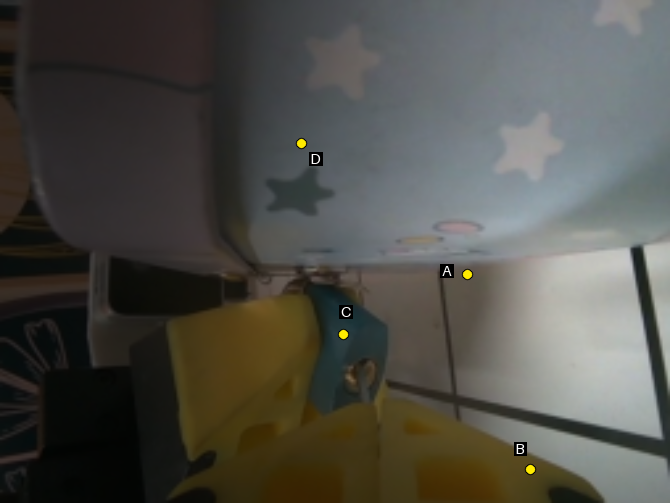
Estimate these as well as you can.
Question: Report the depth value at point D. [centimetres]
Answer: 6.1 cm

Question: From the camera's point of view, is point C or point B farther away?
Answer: Point C

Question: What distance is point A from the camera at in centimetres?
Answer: 19.5 cm

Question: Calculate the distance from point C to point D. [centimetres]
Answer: 5.7 cm

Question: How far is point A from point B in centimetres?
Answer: 13.2 cm

